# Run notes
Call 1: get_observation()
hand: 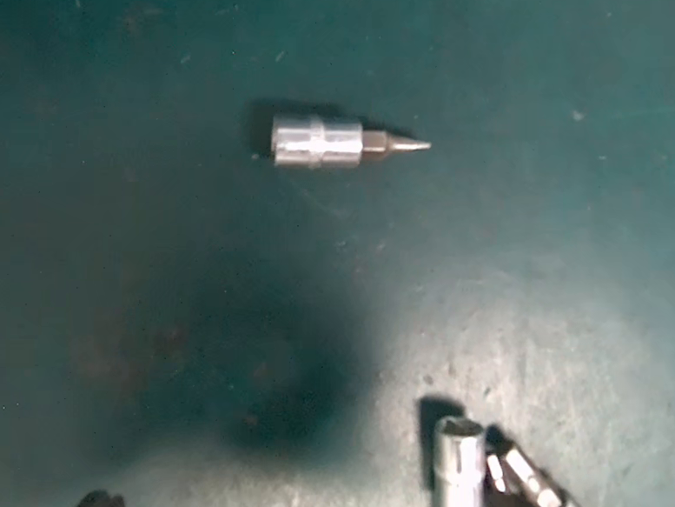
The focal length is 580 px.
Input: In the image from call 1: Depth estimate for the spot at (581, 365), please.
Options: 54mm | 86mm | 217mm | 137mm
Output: 137mm
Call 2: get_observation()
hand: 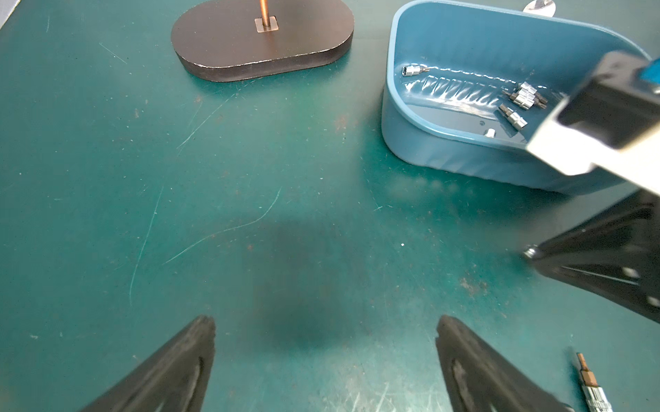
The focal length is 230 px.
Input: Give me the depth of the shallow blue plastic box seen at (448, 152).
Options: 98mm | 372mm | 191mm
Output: 191mm
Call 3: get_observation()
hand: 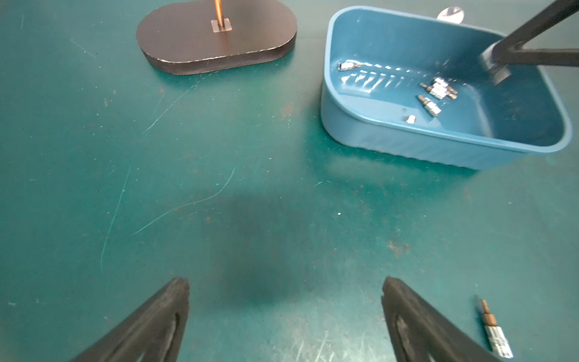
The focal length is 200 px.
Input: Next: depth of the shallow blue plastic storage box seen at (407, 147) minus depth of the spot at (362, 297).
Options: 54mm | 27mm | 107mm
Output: 27mm
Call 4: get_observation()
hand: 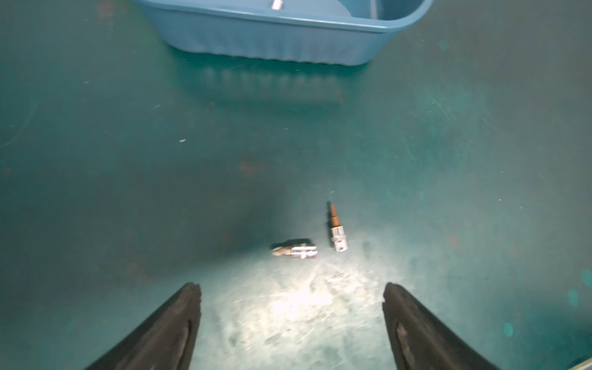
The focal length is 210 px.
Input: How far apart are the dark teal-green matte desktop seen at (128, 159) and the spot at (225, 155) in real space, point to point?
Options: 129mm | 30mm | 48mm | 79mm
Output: 79mm
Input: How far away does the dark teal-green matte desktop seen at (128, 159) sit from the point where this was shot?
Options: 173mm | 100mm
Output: 173mm
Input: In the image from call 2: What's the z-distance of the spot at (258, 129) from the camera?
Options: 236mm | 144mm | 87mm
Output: 236mm
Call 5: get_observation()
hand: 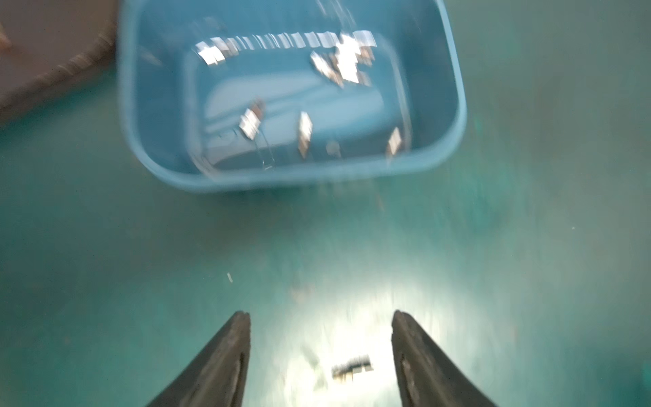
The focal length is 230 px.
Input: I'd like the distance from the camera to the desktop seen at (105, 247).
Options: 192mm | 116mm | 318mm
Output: 192mm
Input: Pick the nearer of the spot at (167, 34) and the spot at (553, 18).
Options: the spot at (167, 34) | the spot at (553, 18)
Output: the spot at (167, 34)
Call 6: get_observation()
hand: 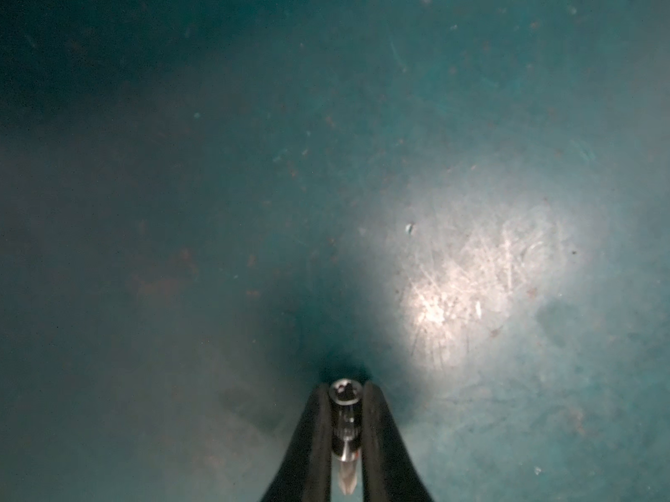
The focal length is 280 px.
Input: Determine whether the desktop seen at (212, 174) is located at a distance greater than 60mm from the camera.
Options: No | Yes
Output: Yes
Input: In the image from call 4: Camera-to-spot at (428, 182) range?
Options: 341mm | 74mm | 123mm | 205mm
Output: 205mm
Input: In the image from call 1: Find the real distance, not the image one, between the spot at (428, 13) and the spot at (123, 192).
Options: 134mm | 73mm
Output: 73mm
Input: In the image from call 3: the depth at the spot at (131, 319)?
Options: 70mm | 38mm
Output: 70mm
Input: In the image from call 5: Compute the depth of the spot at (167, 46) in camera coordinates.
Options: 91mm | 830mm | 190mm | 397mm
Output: 190mm
